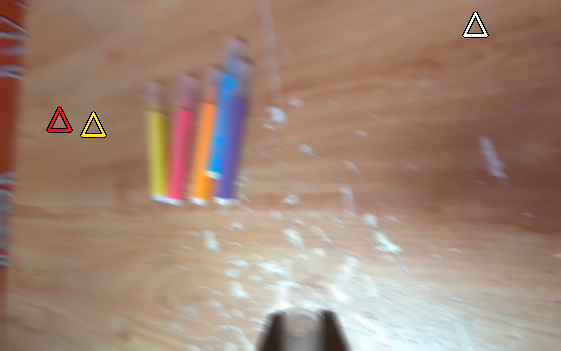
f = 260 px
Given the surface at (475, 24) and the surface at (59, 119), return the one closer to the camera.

surface at (475, 24)

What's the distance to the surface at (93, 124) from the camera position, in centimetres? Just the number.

40.3

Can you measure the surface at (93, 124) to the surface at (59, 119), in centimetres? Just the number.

9.7

